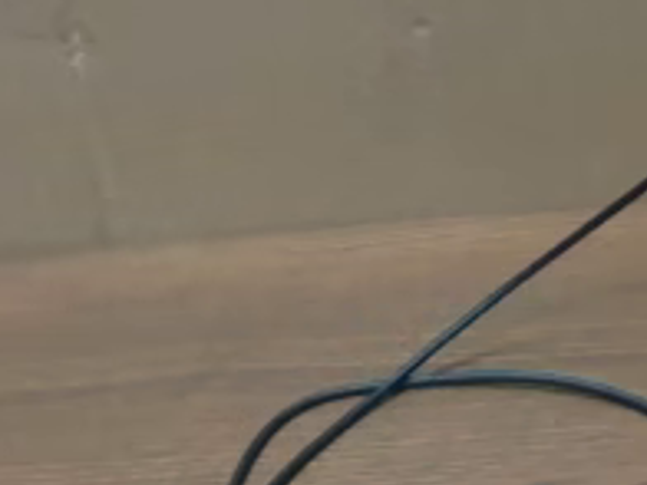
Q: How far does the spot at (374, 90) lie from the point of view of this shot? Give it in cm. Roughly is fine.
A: 61
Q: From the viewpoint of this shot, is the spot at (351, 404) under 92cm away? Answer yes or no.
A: yes
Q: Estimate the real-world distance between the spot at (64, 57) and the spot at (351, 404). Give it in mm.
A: 278
